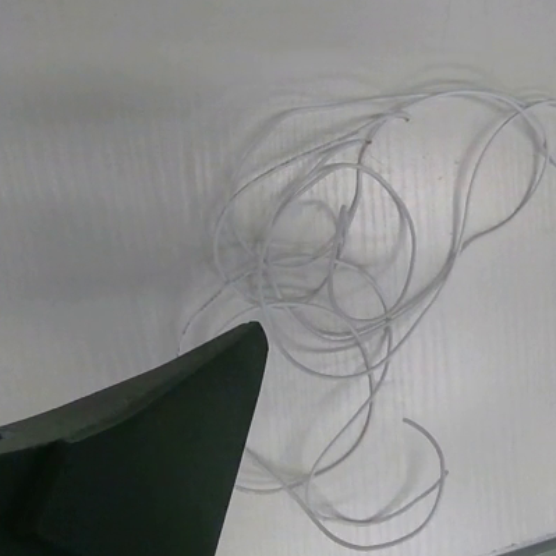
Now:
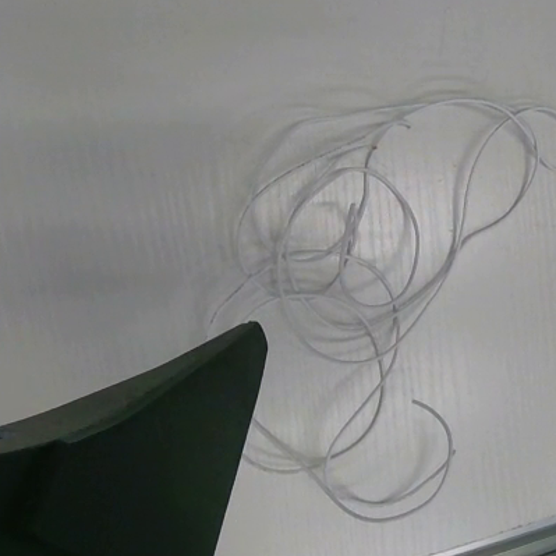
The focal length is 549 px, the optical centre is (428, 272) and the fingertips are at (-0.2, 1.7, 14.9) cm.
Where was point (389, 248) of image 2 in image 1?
[382, 252]
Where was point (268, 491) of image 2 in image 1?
[244, 511]
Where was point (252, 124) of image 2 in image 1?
[235, 113]
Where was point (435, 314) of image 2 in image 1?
[430, 323]
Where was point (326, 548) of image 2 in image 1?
out of view
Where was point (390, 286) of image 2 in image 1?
[383, 293]
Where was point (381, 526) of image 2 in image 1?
[366, 548]
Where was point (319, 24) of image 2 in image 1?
[312, 2]
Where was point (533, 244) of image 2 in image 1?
[538, 249]
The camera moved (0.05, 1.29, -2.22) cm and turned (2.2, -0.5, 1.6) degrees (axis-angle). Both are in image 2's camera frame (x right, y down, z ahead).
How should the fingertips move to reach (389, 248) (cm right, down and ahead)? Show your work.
In image 1: (382, 252)
Lens distortion: small
With the camera's turn undone = (382, 252) rotated by (-2.2, 0.5, -1.6) degrees = (387, 274)
Parallax in y = 274 - 248 = 26 px
Pixels from centre = 274 - 272 = 2 px
Depth = (focal length × move down - pixels from centre × move ahead) / parallax = (549 × 1.29 - 2 × (-2.22)) / 26 = (708.21 - (-4.44)) / 26 = 712.65 / 26 = 27.4 cm
Right of the camera = (x - centre x) × depth / focal length = (389 - 428) × 27.4 / 549 = -1.9 cm
Down from the camera = (y - centre y) × depth / focal length = (248 - 272) × 27.4 / 549 = -1.2 cm
From the fingertips = (right, down, depth) - fingertips = (-1.9, -1.2, 27.4) - (-0.2, 1.7, 14.9) = (-1.7, -2.9, 12.5) cm
Is that point where the fingertips would close? no
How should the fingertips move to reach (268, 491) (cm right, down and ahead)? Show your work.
In image 1: (244, 511)
Lens distortion: small
With the camera's turn undone = (244, 511) rotated by (-2.2, 0.5, -1.6) degrees = (253, 541)
Parallax in y = 541 - 491 = 50 px
Pixels from centre = 541 - 272 = 269 px
Depth = (focal length × move down - pixels from centre × move ahead) / parallax = (549 × 1.29 - 269 × (-2.22)) / 50 = (708.21 - (-597.18)) / 50 = 1305.39 / 50 = 26.1 cm
Right of the camera ≈ -7.7 cm
Down from the camera ≈ 10.5 cm
From the fingertips = (right, down, depth) - fingertips = (-7.7, 10.5, 26.1) - (-0.2, 1.7, 14.9) = (-7.5, 8.8, 11.2) cm
Is that point where the fingertips would close? no
